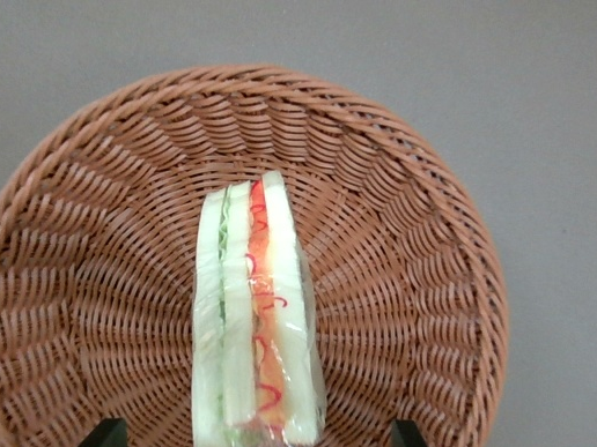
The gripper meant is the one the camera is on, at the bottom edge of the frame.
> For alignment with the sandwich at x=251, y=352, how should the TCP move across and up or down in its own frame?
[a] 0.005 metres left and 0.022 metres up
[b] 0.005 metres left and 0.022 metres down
a
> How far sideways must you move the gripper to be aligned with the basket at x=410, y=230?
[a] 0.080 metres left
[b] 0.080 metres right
b
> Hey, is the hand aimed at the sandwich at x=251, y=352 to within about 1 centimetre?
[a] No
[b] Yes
a
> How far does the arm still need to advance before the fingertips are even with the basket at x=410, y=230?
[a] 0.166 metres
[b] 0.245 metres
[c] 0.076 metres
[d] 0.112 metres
d
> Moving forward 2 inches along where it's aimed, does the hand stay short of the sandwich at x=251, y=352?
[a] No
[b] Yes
a
